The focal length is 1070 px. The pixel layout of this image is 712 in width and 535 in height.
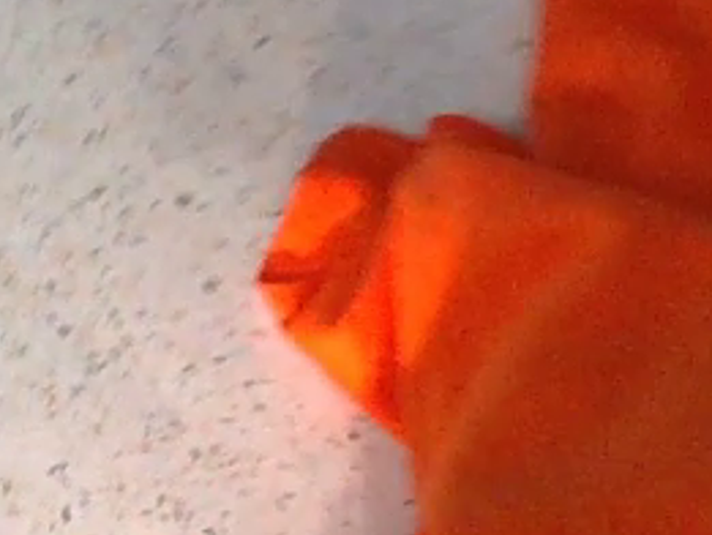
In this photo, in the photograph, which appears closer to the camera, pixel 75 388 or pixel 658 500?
pixel 658 500

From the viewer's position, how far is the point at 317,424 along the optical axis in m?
0.273

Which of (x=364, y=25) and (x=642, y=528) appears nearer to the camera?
(x=642, y=528)

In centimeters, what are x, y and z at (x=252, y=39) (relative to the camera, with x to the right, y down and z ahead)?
(-2.8, -6.1, 29.3)

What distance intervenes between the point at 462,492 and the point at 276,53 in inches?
5.60

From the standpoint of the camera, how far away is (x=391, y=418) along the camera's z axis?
262 millimetres

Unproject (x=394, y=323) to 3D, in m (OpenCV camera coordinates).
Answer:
(0.009, 0.013, 0.246)

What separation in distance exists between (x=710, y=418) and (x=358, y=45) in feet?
0.489

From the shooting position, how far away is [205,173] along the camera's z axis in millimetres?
286

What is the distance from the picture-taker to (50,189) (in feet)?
0.934

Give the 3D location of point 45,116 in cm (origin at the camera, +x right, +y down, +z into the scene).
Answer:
(-8.3, -4.0, 28.9)

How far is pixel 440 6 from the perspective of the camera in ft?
0.970

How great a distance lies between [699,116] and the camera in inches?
10.41

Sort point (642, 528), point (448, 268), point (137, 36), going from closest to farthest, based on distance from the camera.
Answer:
point (642, 528)
point (448, 268)
point (137, 36)

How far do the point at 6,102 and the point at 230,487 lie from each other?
4.70 inches

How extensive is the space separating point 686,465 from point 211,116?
16.0 cm

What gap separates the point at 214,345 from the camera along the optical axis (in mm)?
277

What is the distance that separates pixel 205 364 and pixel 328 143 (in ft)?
0.215

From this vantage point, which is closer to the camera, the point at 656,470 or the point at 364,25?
the point at 656,470

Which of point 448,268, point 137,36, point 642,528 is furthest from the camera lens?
point 137,36

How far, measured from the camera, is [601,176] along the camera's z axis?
266 mm

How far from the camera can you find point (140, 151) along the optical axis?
0.287 m

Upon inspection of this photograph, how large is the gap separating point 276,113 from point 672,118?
10.2 cm
